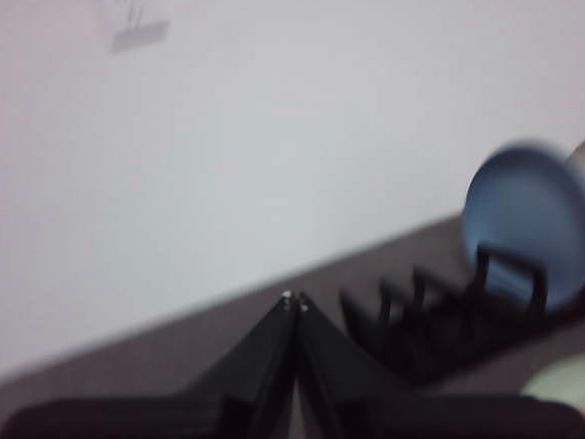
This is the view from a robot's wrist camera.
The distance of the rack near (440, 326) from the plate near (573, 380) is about 14.9 cm.
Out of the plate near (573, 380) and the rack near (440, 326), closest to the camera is the plate.
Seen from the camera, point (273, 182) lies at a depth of 81.2 cm.
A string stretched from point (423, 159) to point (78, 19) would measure 63.2 cm.
